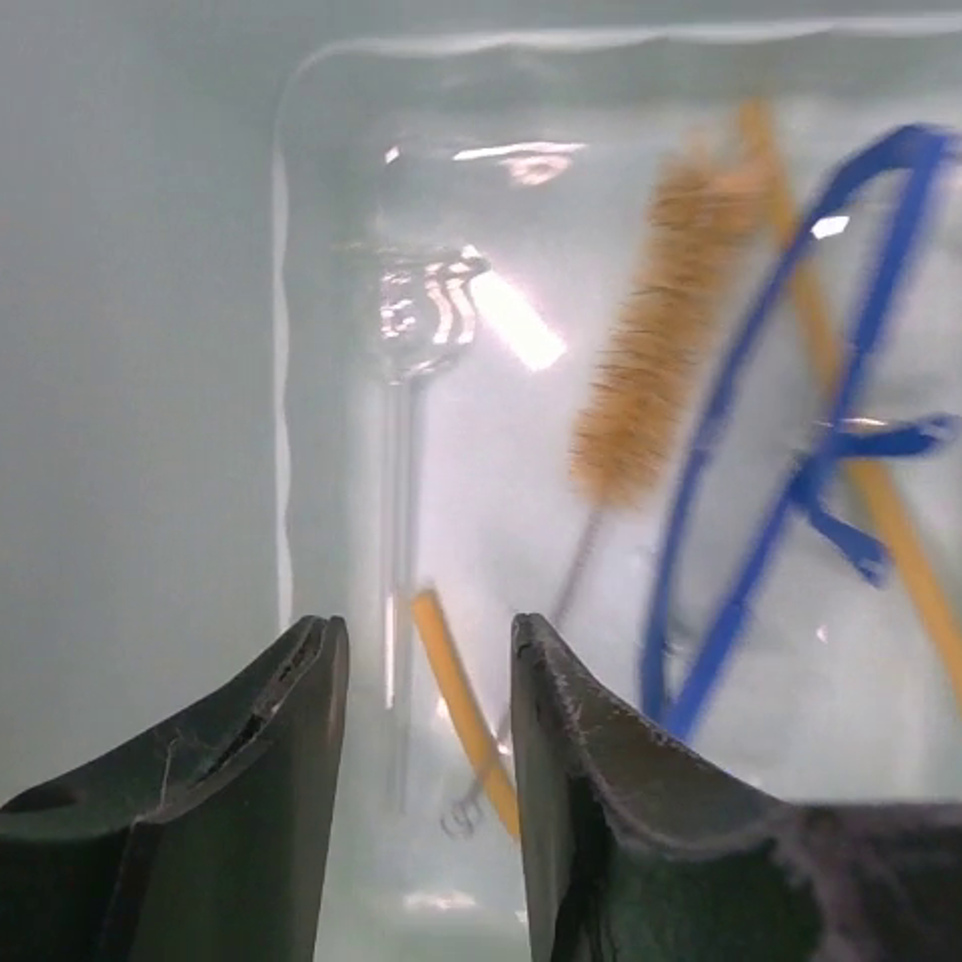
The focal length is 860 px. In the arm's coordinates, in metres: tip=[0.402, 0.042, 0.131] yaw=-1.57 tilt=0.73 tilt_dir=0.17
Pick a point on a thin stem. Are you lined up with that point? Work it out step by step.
Thin stem: pixel (399, 502)
Spot straight below the gripper: (494, 538)
Gap right in the image ~ -0.027 m
Gap up in the image ~ 0.010 m
Image right, in the arm's axes = (cos(yaw), sin(yaw)) = (cos(-1.57), sin(-1.57)) = (0.001, -1.000)
Image up, in the arm's axes = (-sin(yaw), cos(yaw)) = (1.000, 0.001)
Move = gap right * image right + gap up * image up = -0.027 * (0.001, -1.000) + 0.010 * (1.000, 0.001) = (0.010, 0.027) m
Goal = tip + move = (0.402, 0.042) + (0.010, 0.027) = (0.412, 0.069) m
Length of the move = sqrt(0.010**2 + 0.027**2) = 0.029 m
Lined up (within 0.02 m)? 0.029 >= 0.02, so no
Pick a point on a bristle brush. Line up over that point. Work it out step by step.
Bristle brush: pixel (654, 351)
Spot straight below the gripper: (494, 538)
Gap right in the image ~ 0.043 m
Gap up in the image ~ 0.052 m
Image right, in the arm's axes = (cos(yaw), sin(yaw)) = (cos(-1.57), sin(-1.57)) = (0.001, -1.000)
Image up, in the arm's axes = (-sin(yaw), cos(yaw)) = (1.000, 0.001)
Move = gap right * image right + gap up * image up = 0.043 * (0.001, -1.000) + 0.052 * (1.000, 0.001) = (0.052, -0.043) m
Goal = tip + move = (0.402, 0.042) + (0.052, -0.043) = (0.454, -0.001) m
Length of the move = sqrt(0.052**2 + (-0.043)**2) = 0.067 m
Lined up before the move (within 0.02 m)? 0.067 >= 0.02, so no
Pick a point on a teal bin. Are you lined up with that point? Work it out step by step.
Teal bin: pixel (91, 301)
Spot straight below the gripper: (494, 538)
Gap right in the image ~ -0.059 m
Gap up in the image ~ 0.057 m
Image right, in the arm's axes = (cos(yaw), sin(yaw)) = (cos(-1.57), sin(-1.57)) = (0.001, -1.000)
Image up, in the arm's axes = (-sin(yaw), cos(yaw)) = (1.000, 0.001)
Move = gap right * image right + gap up * image up = -0.059 * (0.001, -1.000) + 0.057 * (1.000, 0.001) = (0.057, 0.059) m
Goal = tip + move = (0.402, 0.042) + (0.057, 0.059) = (0.459, 0.101) m
Length of the move = sqrt(0.057**2 + 0.059**2) = 0.082 m
Lined up (within 0.02 m)? 0.082 >= 0.02, so no
